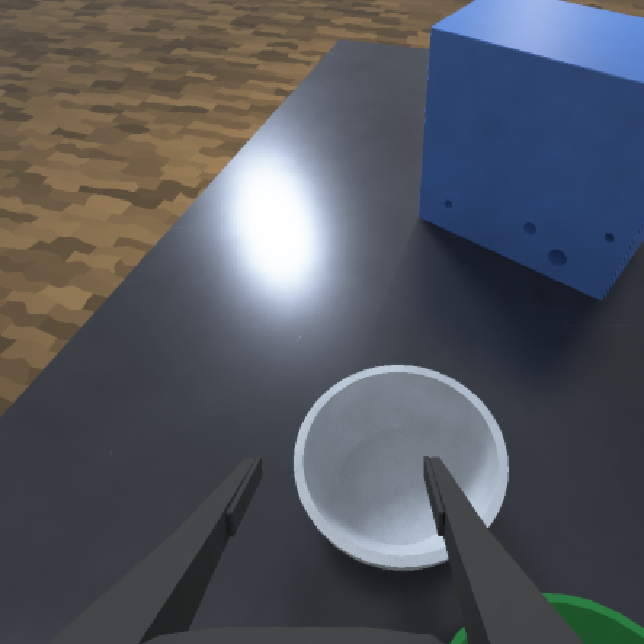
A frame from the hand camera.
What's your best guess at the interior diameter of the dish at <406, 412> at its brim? around 83 mm
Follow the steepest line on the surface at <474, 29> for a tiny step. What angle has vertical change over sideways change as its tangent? around 1 degree
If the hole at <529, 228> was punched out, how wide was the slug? around 8 mm
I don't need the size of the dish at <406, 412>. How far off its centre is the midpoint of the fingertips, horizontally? around 29 mm
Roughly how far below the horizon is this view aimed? around 50 degrees
